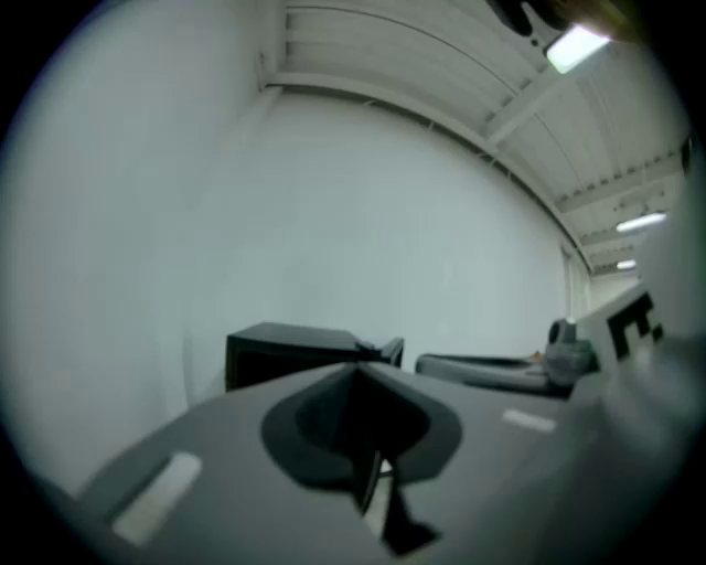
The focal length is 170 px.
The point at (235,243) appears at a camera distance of 66.1 cm.
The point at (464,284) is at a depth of 91.4 cm.
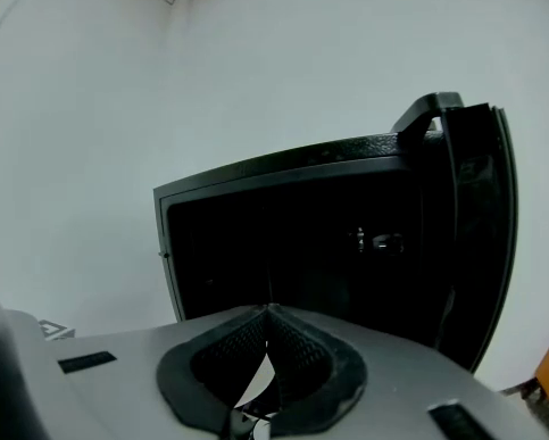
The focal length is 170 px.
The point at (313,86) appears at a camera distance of 43.8 cm.
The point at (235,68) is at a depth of 52.8 cm.
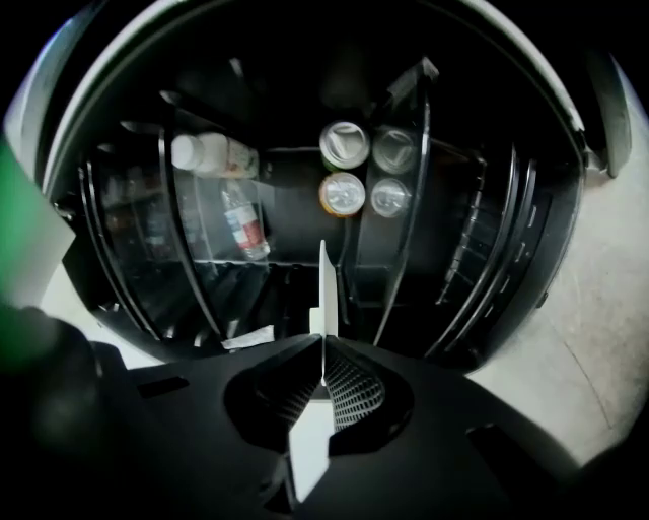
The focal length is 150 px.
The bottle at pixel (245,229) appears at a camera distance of 29.8 cm.
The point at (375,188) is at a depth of 18.2 cm.
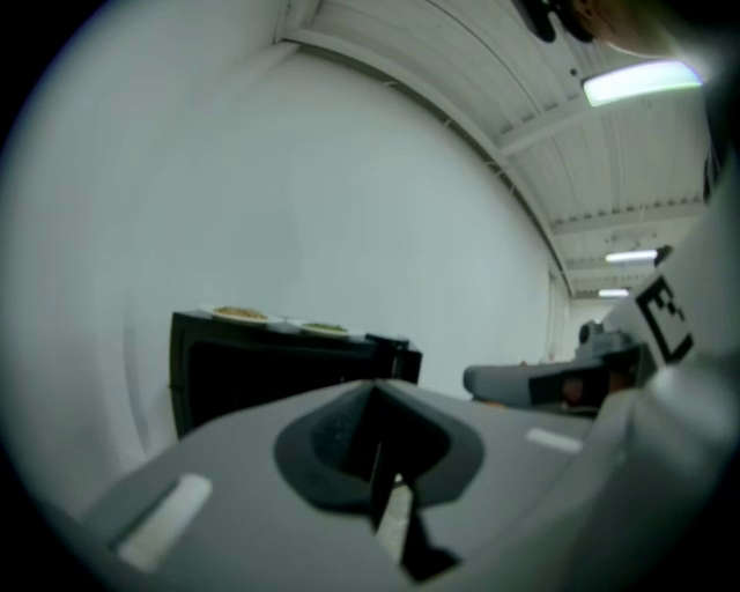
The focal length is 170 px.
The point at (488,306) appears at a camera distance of 107.2 cm.
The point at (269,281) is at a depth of 52.6 cm.
